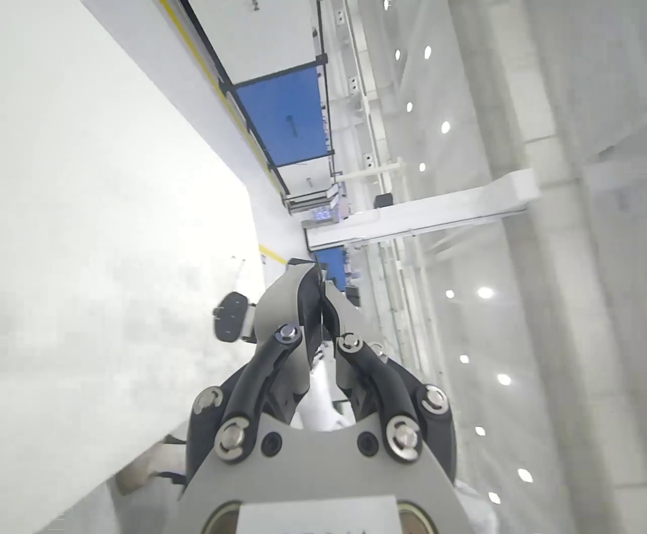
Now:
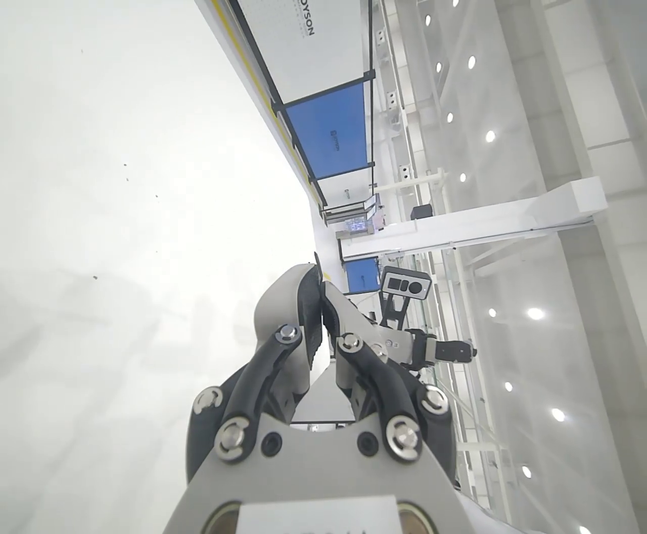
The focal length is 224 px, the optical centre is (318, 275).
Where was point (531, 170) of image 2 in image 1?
[479, 161]
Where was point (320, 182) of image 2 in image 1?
[281, 169]
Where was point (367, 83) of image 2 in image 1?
[321, 67]
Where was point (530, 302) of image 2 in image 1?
[480, 283]
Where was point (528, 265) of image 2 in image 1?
[478, 249]
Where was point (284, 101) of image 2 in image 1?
[233, 81]
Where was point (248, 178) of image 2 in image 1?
[147, 168]
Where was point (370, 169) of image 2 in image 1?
[330, 157]
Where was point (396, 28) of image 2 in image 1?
[355, 10]
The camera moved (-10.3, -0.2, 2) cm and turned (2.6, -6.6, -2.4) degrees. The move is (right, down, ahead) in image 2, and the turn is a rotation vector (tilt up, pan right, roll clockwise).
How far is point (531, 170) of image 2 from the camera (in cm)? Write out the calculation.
Match in image 1: (479, 161)
Lens distortion: small
Corrected for the turn = (479, 161) rotated by (-2.6, 6.6, 2.4) degrees = (522, 171)
Disparity in x = 522 - 531 = -9 px, too small to triangulate
Depth by eye: about 329.7 cm
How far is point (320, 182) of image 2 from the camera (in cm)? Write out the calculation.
Match in image 1: (281, 169)
Lens distortion: small
Corrected for the turn = (281, 169) rotated by (-2.6, 6.6, 2.4) degrees = (312, 181)
Disparity in x = 312 - 320 = -8 px, too small to triangulate
Depth by eye: about 272.5 cm
